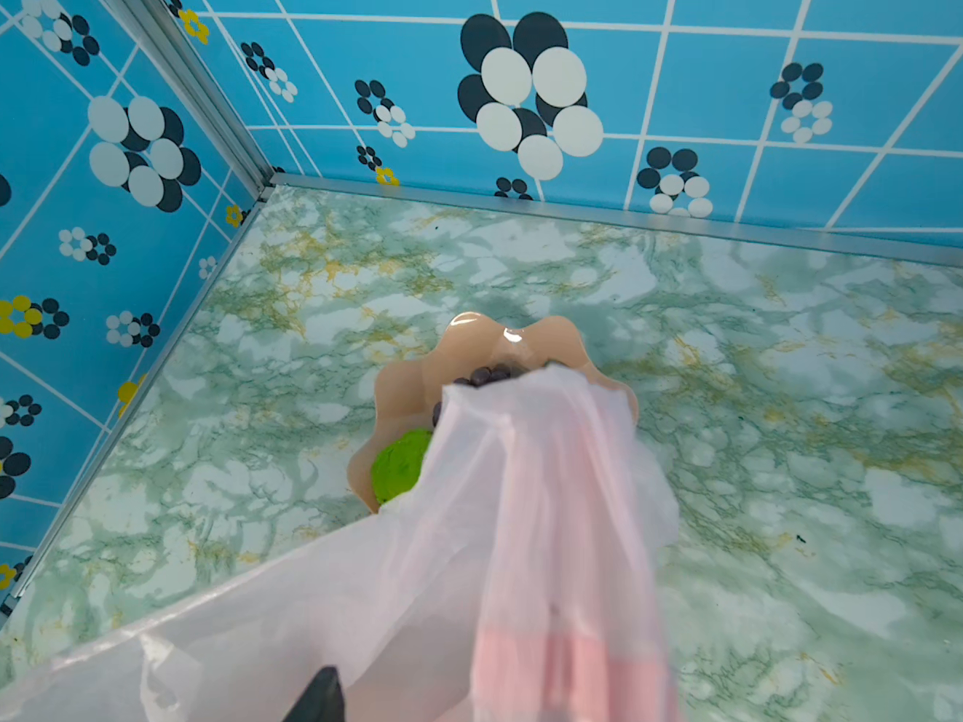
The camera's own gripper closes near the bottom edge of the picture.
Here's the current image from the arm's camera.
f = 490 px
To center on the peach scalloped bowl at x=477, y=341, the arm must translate right.
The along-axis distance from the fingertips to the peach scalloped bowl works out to 15.6 inches.
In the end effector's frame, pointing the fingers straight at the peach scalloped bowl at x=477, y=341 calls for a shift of 0.9 inches right and 2.8 inches down.
